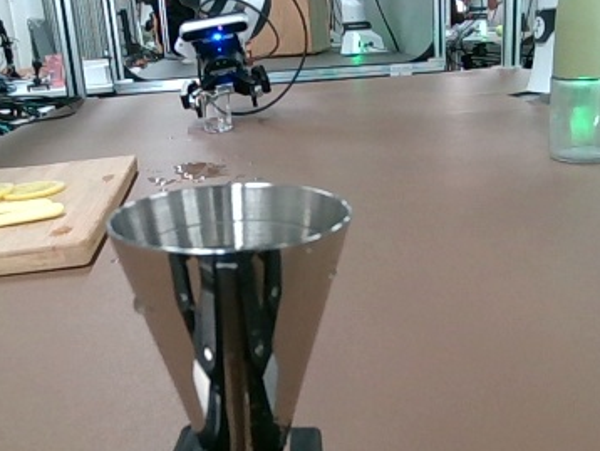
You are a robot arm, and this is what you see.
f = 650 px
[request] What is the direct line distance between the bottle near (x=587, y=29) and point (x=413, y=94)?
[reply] The 3D distance between the bottle near (x=587, y=29) and point (x=413, y=94) comes to 720 millimeters.
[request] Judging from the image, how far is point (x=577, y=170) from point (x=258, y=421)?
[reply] The 3D distance between point (x=577, y=170) and point (x=258, y=421) comes to 577 millimeters.
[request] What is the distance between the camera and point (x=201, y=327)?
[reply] From the lens, point (x=201, y=327) is about 112 millimeters away.
